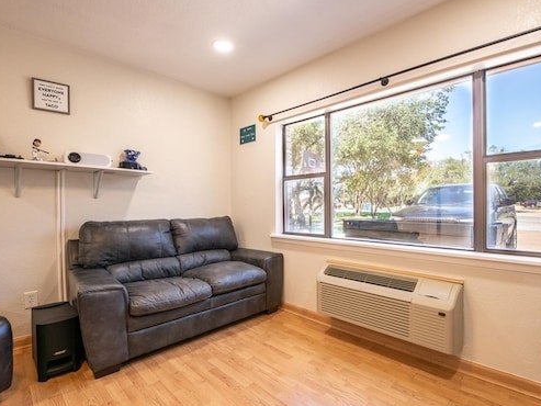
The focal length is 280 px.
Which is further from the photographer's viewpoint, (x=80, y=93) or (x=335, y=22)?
(x=80, y=93)

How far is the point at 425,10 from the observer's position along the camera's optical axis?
2.03 m

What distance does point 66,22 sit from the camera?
2.32 meters

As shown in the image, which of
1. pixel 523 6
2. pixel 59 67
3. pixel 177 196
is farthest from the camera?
pixel 177 196

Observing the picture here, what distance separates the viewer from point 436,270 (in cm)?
196

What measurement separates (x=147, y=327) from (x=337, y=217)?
6.20 ft

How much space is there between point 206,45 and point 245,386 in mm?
2736

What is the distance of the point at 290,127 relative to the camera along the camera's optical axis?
3265mm

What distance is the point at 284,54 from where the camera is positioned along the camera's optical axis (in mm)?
2705

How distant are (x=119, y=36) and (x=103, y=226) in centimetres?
163

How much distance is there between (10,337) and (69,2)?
2.23 metres

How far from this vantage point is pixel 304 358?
207cm

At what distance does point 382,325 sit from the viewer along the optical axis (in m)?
2.04

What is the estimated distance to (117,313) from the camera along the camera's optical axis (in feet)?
6.40

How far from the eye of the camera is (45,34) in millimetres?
2495

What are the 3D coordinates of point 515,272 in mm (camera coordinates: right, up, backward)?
(1524, -433, -1620)

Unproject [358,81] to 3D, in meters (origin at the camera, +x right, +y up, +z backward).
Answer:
(0.78, 1.06, -2.43)

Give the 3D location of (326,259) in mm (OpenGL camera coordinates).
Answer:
(557, -555, -2679)

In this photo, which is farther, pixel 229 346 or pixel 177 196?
pixel 177 196

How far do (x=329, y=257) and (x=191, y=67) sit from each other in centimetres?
240

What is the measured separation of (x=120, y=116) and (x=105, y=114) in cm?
13

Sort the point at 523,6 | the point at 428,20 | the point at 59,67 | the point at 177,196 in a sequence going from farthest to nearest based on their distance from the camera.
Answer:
1. the point at 177,196
2. the point at 59,67
3. the point at 428,20
4. the point at 523,6
